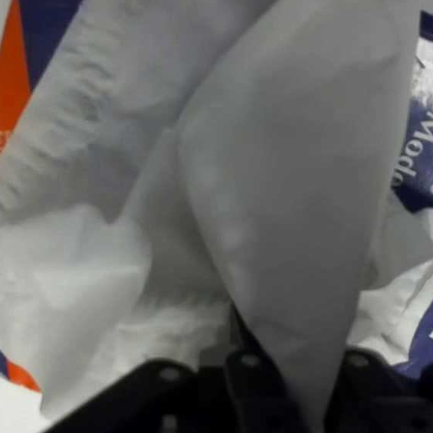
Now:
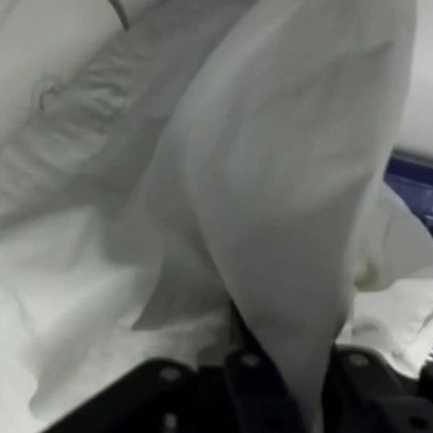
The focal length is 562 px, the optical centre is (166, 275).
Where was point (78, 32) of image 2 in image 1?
out of view
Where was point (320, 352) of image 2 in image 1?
on the gripper
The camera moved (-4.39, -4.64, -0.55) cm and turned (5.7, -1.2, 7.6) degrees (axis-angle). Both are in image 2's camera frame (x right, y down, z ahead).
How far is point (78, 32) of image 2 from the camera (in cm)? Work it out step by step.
Match in image 1: out of view, so can't triangulate
Estimated depth: about 19.8 cm
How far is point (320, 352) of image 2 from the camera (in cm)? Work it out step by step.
Match in image 1: it moves with the camera, so can't triangulate
Estimated depth: about 13.1 cm
